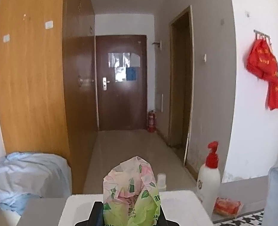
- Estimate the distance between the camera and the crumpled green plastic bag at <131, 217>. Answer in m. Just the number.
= 0.09
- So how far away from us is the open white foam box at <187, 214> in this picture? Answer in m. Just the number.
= 0.20
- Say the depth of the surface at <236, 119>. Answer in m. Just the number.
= 1.33
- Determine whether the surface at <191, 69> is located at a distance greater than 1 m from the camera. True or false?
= true
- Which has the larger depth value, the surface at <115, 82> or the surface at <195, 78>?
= surface at <115, 82>
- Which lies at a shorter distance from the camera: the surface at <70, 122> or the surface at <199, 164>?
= surface at <70, 122>
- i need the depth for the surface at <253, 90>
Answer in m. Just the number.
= 1.31
